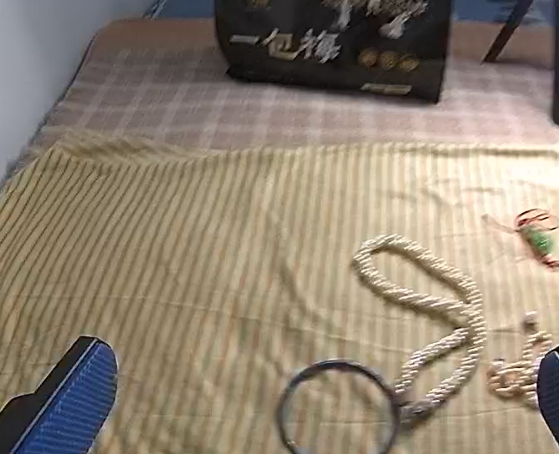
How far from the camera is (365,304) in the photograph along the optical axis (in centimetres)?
33.7

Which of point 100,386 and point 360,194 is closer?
point 100,386

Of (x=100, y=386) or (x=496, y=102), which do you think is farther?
(x=496, y=102)

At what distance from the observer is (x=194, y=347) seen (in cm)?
32.2

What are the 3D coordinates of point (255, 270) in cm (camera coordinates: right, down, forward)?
(-1.7, 3.1, 36.1)

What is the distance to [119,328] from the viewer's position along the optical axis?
335 mm

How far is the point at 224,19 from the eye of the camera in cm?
49.0

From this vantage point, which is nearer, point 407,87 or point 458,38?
point 407,87

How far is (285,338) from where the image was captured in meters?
0.32

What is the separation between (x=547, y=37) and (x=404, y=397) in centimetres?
53.4

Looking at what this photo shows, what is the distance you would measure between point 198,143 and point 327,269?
18.6cm

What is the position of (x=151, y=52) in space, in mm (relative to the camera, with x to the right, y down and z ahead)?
(-158, -209, 587)

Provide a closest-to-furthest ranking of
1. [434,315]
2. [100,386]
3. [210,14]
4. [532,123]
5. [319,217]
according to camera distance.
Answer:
[100,386] → [434,315] → [319,217] → [532,123] → [210,14]

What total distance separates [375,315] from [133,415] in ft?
0.55

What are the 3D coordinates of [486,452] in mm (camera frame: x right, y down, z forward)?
(116, 132, 259)

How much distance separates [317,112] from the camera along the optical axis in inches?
19.05

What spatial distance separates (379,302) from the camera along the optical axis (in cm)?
33.6

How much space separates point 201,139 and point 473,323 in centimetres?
28.7

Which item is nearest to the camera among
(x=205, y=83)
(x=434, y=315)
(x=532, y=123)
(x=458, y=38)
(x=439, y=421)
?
(x=439, y=421)

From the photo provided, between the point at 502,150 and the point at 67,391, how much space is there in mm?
421

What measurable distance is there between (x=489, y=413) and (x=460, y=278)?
0.10 metres

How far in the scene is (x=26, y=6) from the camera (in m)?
0.45

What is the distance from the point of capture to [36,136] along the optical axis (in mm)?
502
